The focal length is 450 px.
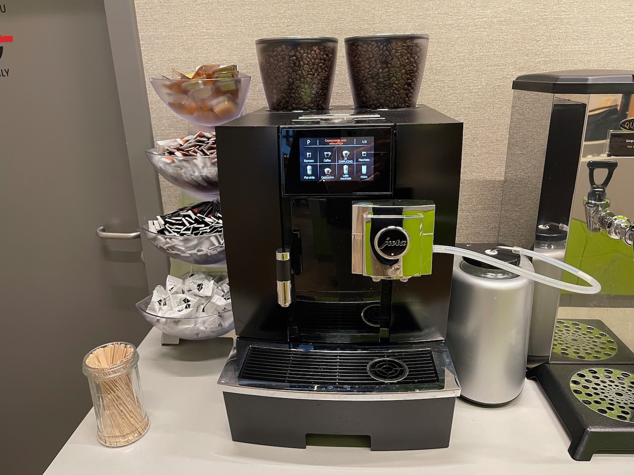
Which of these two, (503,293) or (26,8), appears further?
(26,8)

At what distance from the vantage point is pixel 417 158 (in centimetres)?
64

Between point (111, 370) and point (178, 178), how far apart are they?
1.17ft

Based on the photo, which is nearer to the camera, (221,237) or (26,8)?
(221,237)

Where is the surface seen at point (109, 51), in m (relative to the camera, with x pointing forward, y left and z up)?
(1.21, 0.56, 0.50)

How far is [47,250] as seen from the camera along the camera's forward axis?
1406 mm

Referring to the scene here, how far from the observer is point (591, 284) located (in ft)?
2.21

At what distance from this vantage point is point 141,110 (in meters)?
1.04

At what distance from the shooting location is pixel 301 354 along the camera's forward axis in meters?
0.73

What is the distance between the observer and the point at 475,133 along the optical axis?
103 centimetres

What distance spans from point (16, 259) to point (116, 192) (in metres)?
0.40

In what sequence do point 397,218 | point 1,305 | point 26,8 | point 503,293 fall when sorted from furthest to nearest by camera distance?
1. point 1,305
2. point 26,8
3. point 503,293
4. point 397,218

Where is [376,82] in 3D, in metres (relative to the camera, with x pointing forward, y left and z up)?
(0.81, -0.11, 0.28)

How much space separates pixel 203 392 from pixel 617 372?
76 centimetres

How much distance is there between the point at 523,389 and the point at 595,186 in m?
0.39

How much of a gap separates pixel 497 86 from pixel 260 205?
64cm

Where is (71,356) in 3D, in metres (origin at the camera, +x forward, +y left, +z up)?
(1.52, 0.83, -0.40)

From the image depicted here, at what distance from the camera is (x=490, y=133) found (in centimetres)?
102

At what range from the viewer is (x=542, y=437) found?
2.39 feet

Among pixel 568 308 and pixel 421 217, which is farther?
pixel 568 308

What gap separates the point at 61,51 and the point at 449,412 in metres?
1.31

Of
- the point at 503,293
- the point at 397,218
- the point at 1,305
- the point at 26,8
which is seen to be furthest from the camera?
the point at 1,305

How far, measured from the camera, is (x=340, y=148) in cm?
63
